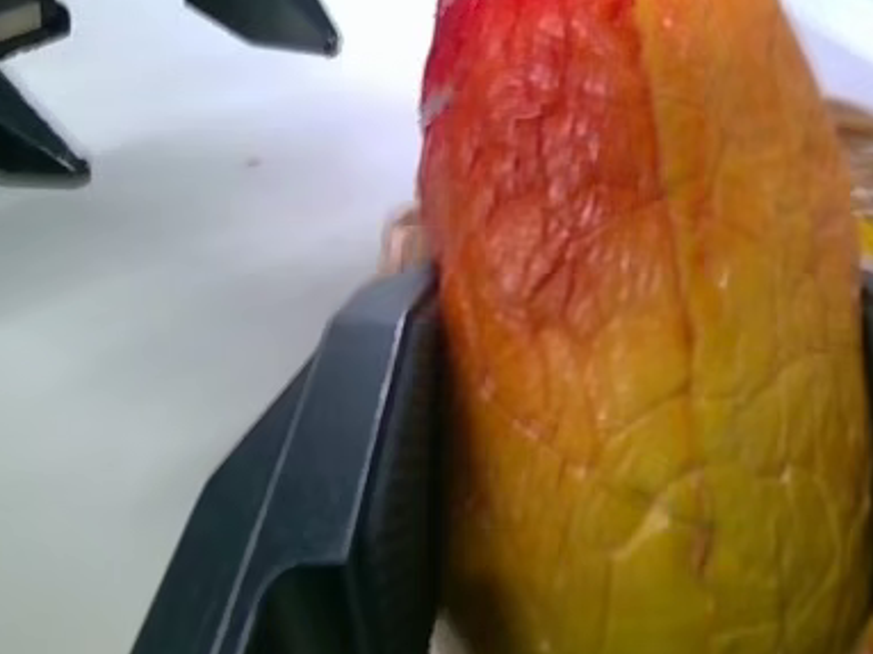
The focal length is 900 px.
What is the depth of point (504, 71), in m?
0.078
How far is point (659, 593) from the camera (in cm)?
6.4
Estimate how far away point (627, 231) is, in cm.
7.0
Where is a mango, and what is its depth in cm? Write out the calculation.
Position in the image: (641, 231)
Opposite edges: (445, 325), (859, 298)
Apparent span = sqrt((859 - 445)^2 + (325 - 298)^2) = 415 px
Actual span ≈ 3.5 cm
Distance = focal length * actual span / apparent span = 900 * 3.5 / 415 = 7.6 cm
